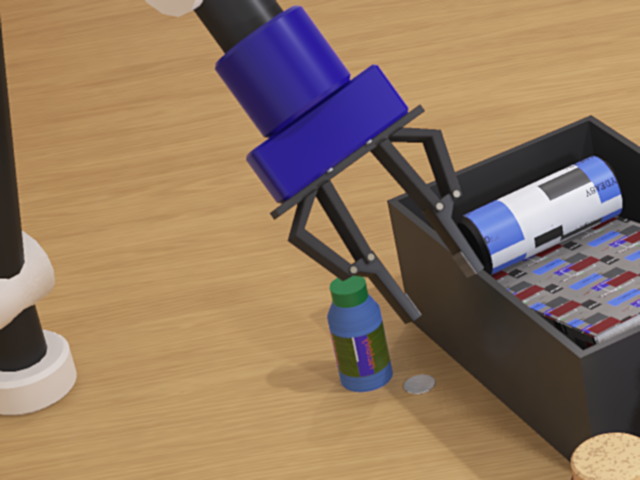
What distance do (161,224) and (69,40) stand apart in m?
0.456

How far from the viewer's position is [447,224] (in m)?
1.596

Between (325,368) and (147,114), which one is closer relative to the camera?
(325,368)

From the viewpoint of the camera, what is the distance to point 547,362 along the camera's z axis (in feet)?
5.778

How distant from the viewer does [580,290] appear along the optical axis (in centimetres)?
183.7

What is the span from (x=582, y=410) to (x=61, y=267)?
63.3 cm

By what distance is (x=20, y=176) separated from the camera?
2.354m

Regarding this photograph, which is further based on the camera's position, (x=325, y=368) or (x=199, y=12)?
(x=325, y=368)

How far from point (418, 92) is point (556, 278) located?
0.522 m

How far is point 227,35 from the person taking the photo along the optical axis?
157.7 cm

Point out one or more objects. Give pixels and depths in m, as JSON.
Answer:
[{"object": "can", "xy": [543, 214], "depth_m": 1.901}, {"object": "book", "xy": [583, 282], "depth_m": 1.849}]

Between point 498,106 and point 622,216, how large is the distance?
0.321m

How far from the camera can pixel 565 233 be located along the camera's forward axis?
6.283 ft

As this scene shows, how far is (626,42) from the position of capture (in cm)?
236.4

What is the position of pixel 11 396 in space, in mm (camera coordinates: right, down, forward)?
(-259, 131, 1974)

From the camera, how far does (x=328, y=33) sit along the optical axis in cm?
250.4

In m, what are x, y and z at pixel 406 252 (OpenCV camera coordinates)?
(0.072, 0.010, 1.948)
